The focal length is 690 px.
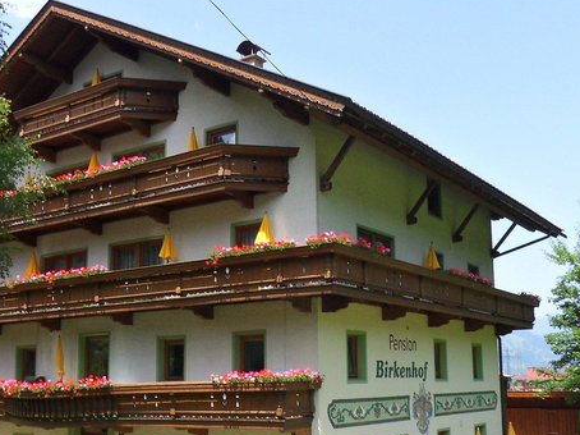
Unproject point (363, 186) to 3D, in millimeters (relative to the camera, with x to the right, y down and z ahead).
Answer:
(2086, -885, 19702)

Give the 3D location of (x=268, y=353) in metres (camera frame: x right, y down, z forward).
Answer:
(-0.53, 3.45, 17.53)

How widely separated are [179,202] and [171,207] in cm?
72

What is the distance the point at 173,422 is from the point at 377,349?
19.0ft

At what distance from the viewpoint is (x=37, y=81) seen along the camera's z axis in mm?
24555

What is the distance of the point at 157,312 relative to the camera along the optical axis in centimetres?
1969

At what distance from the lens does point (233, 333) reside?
18.2 meters

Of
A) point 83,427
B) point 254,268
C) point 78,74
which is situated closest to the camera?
point 254,268

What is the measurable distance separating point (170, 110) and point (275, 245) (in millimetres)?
6629

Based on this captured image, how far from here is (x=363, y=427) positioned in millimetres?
17749

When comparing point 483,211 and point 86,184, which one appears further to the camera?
point 483,211

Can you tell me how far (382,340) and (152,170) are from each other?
7931 millimetres

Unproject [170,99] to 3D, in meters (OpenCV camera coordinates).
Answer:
(-3.59, -3.55, 21.12)

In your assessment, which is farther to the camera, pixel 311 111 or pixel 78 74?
pixel 78 74

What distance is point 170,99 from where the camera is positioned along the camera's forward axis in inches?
832

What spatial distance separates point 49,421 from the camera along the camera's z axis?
1914 cm

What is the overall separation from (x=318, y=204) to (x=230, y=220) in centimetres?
276

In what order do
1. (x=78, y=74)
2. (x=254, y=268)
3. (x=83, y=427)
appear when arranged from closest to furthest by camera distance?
1. (x=254, y=268)
2. (x=83, y=427)
3. (x=78, y=74)

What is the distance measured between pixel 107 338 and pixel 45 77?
31.3ft

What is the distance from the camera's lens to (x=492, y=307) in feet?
76.7

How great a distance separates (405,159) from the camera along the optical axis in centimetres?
1959

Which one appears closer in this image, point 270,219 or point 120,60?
point 270,219

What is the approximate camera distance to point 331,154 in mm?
18486
